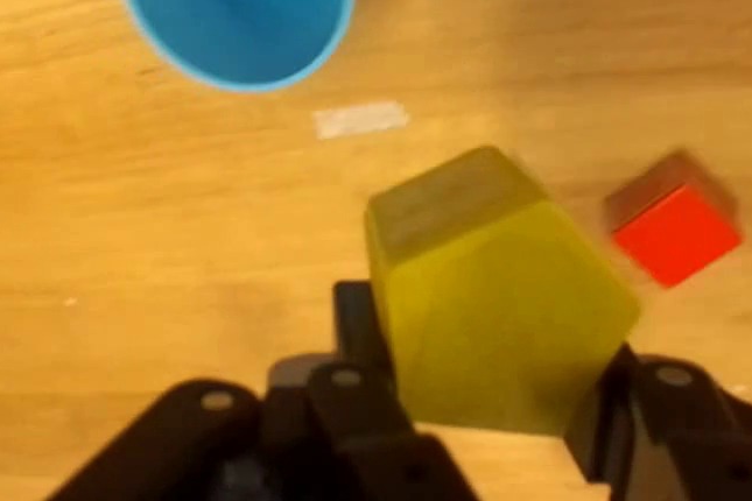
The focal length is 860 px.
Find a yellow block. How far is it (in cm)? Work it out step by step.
Location: (506, 305)
Edge pixels: (391, 351), (598, 252)
Size in pixels = √((598 − 391)² + (351 − 252)²) = 229 px
Physical size ≈ 3.6 cm
Depth = focal length × physical size ÷ size in pixels = 860 × 3.6 ÷ 229 = 13.5 cm
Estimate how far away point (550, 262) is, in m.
0.133
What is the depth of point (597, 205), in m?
0.373
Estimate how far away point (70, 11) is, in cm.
38.1
